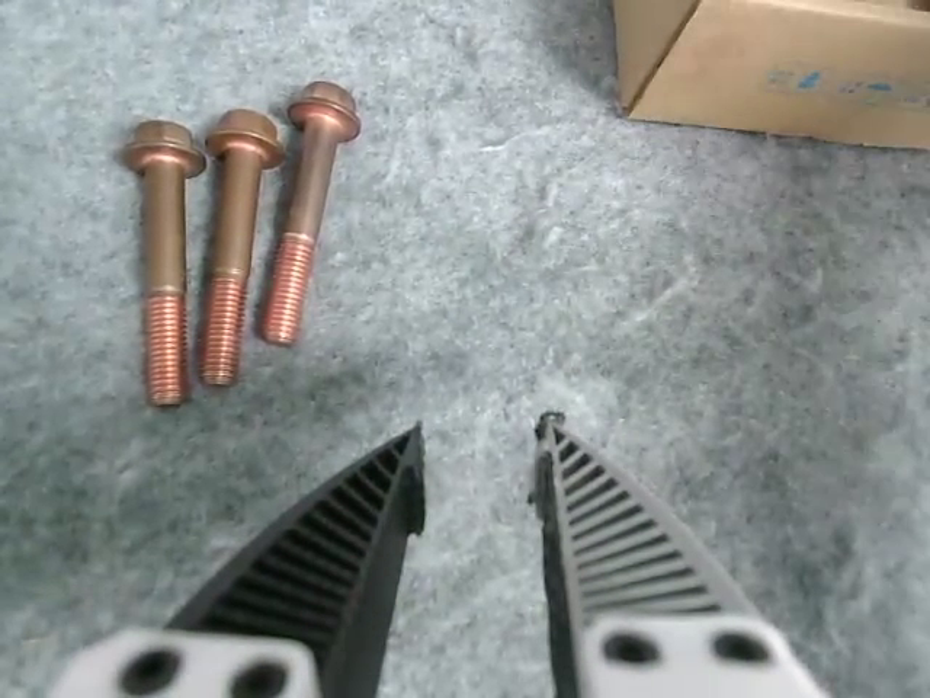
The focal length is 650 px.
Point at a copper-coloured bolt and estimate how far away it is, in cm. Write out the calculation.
Position in the image: (243, 138)
Edges: (239, 365), (245, 110)
Size in pixels = √((245 - 239)² + (365 - 110)²) = 255 px
Real size ≈ 6.8 cm
Distance = focal length · real size / size in pixels = 650 · 6.8 / 255 = 17.3 cm
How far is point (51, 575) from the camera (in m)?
0.152
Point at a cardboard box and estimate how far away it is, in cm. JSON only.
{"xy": [821, 69], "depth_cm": 19.2}
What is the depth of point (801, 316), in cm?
19.9
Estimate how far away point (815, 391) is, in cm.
19.2
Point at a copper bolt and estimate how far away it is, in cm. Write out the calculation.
Position in the image: (324, 108)
Edges: (298, 331), (328, 83)
Size in pixels = √((328 - 298)² + (331 - 83)²) = 250 px
Real size ≈ 7.0 cm
Distance = focal length · real size / size in pixels = 650 · 7.0 / 250 = 18.2 cm
